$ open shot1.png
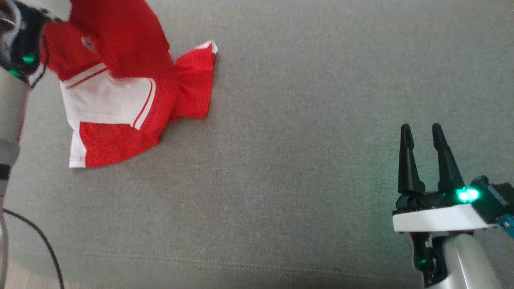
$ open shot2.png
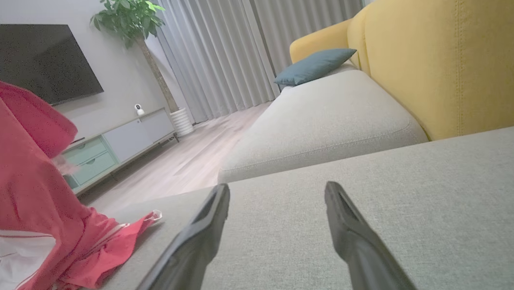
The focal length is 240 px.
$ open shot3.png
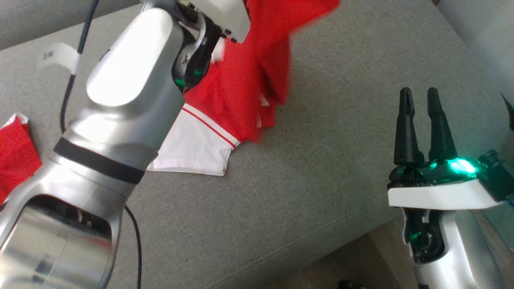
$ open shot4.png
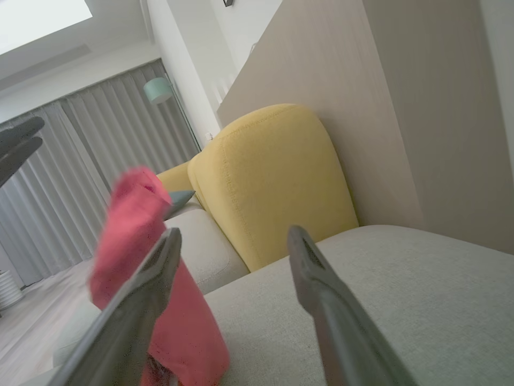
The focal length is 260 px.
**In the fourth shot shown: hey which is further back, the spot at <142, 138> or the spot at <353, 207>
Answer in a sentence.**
I'd go with the spot at <142, 138>.

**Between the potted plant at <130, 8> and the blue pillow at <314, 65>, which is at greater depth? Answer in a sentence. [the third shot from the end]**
The potted plant is deeper.

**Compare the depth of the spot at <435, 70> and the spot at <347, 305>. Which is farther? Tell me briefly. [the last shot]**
The spot at <435, 70>, by depth.

